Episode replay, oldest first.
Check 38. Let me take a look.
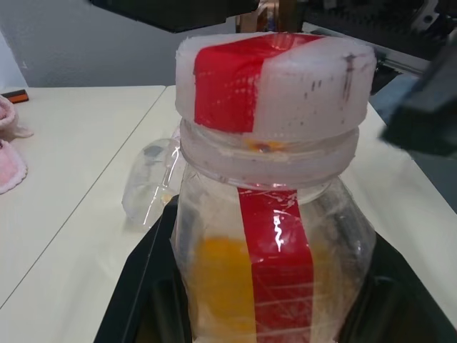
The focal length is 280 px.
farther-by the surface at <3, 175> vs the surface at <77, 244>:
92mm
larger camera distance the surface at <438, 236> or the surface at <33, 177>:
the surface at <33, 177>
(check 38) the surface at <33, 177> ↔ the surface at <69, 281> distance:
196mm
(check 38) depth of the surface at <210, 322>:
64mm
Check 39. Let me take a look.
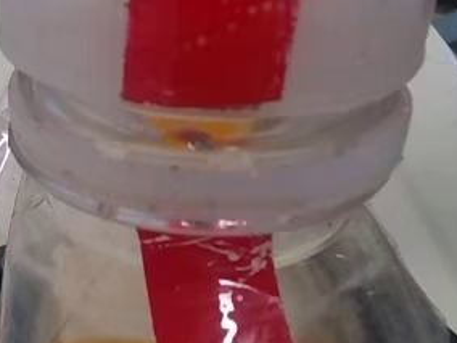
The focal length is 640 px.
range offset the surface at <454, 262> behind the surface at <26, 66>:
263mm
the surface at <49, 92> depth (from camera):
59mm
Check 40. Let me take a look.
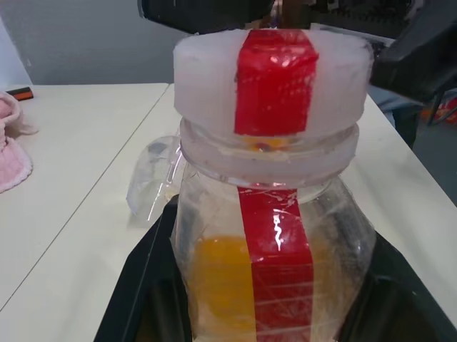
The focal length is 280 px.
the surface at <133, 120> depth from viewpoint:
484mm
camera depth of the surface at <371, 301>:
61mm
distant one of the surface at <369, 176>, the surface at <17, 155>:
the surface at <17, 155>
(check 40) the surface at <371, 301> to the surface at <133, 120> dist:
481mm
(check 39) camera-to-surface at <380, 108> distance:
64mm
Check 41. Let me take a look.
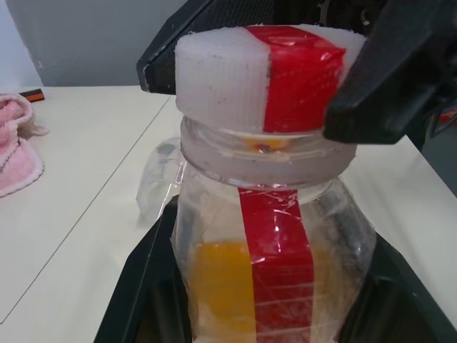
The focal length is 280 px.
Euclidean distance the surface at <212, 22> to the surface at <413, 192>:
325mm
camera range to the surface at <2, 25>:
633mm
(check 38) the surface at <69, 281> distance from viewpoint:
240mm
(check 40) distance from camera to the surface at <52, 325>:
210mm
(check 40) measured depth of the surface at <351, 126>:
62mm
